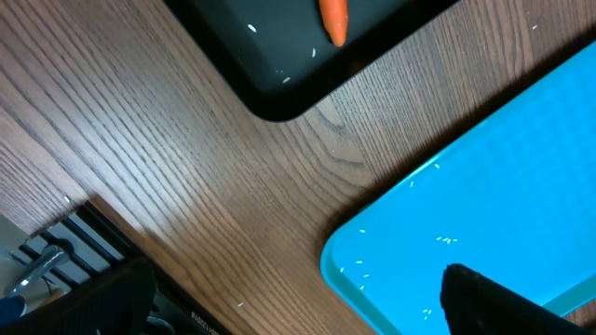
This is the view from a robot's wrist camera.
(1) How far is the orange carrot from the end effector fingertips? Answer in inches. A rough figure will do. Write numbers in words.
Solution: Six inches
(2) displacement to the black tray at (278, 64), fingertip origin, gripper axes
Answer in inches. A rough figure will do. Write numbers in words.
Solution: One inch left / two inches up / six inches forward
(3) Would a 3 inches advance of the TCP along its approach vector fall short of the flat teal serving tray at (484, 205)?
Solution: Yes
